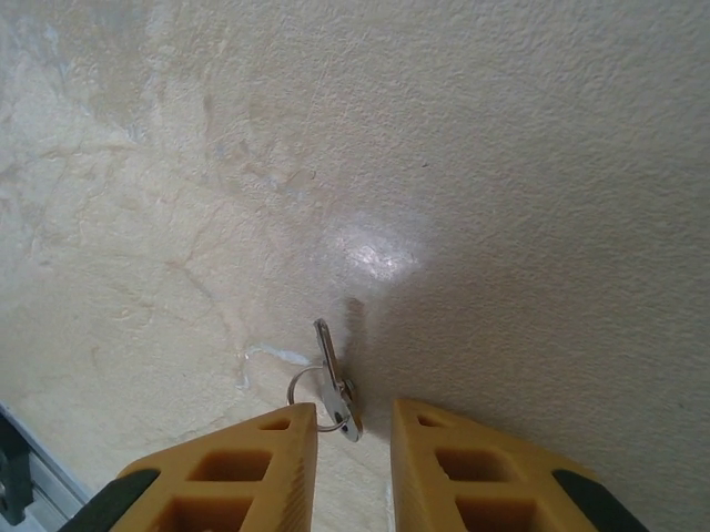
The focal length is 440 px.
<question>Report the depth value at the small silver key at <331, 369>.
A. 0.05 m
B. 0.10 m</question>
<answer>B</answer>
<question>The beige tabletop at <499, 133> or point <93, 115>: which one is farther away from the camera?
A. point <93, 115>
B. the beige tabletop at <499, 133></question>
<answer>A</answer>
<question>From the camera, how far is point <79, 362>?
A. 0.17 m
B. 0.10 m</question>
<answer>A</answer>
<question>Check: point <190, 433> nearer than 0.31 m to camera?
A. Yes
B. No</question>
<answer>A</answer>
<question>What distance separates the small silver key at <331, 369> from the beige tabletop at <499, 133>?
A. 0.03 m
B. 0.06 m</question>
<answer>B</answer>
<question>Work out how far point <142, 37> is from the camera's viewpoint.
A. 0.10 m
B. 0.21 m</question>
<answer>A</answer>
<question>What distance separates point <74, 421> from the camera?
A. 0.44 m
B. 0.29 m
C. 0.19 m</question>
<answer>C</answer>
